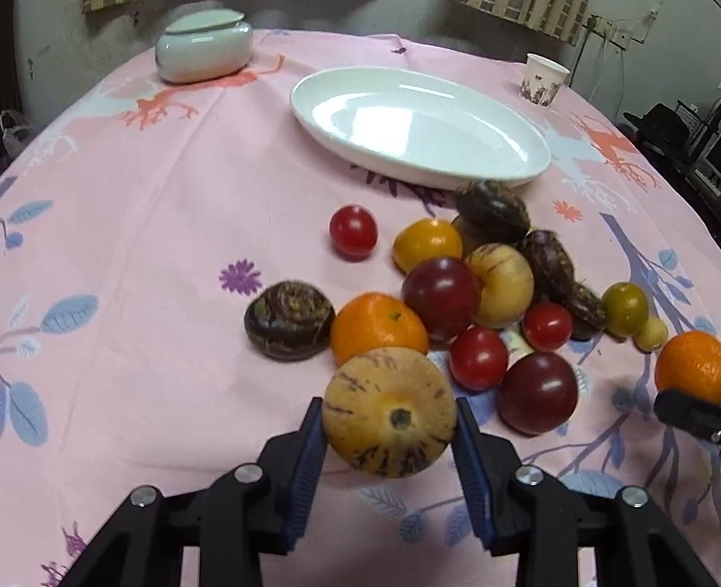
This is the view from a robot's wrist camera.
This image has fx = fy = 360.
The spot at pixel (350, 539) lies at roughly 0.12 meters from the camera.
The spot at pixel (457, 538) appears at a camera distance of 0.13 meters.
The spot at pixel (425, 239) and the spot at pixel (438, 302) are 0.05 meters apart.
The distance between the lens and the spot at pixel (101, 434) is 0.13 meters.
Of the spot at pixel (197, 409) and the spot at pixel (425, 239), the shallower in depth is the spot at pixel (197, 409).
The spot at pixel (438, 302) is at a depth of 0.17 meters.
